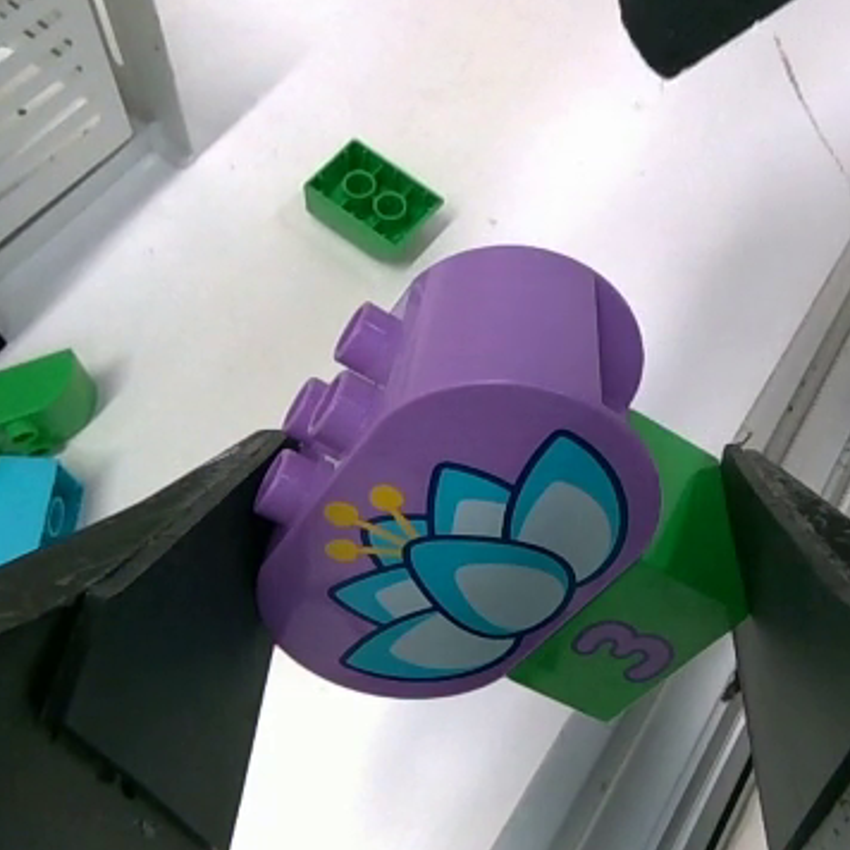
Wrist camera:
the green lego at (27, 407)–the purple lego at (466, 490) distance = 26.0cm
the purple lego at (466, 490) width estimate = 4.9cm
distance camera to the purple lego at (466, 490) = 11.1cm
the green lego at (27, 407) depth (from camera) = 31.2cm
